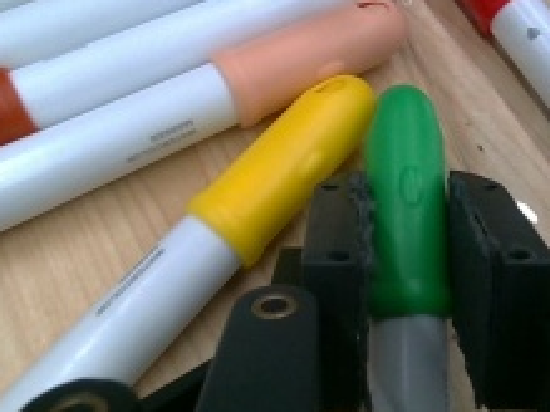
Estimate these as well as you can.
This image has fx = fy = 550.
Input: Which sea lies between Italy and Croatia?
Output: The Adriatic Sea lies between Italy and Croatia.
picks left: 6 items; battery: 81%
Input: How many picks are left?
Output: 6 items
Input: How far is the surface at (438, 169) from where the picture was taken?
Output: 89 millimeters
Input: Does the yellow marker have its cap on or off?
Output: Cap on
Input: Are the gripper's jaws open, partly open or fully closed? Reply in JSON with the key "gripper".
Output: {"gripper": "partly open"}
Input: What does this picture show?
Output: Several markers with coloured caps lie on a wooden surface, and a green one is between the black jaws of a gripper.
